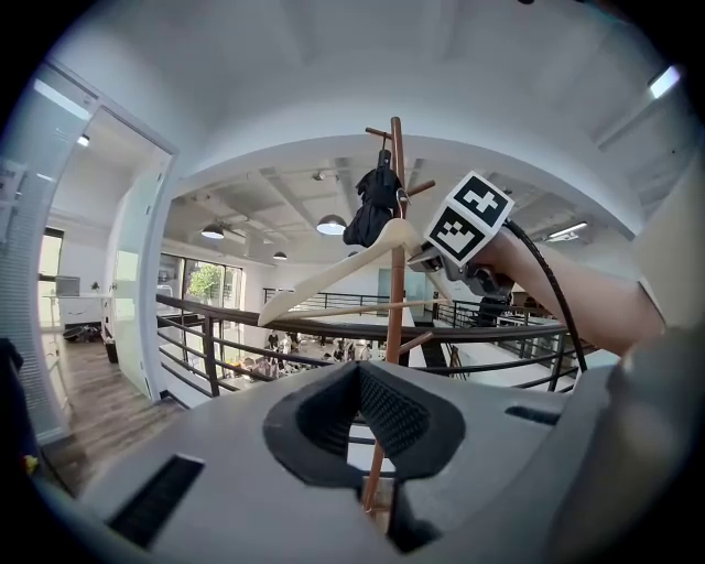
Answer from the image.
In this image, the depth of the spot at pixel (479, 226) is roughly 0.150 meters.
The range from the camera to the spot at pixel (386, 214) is 0.376 meters.
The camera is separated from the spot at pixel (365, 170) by 2.837 meters.
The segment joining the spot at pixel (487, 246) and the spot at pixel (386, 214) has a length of 0.241 meters.
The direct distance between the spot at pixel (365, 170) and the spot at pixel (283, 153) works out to 2.252 meters.
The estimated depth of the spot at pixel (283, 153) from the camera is 1.044 meters.
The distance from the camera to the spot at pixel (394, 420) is 0.070 meters.
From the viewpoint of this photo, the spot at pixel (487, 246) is 0.190 meters away.
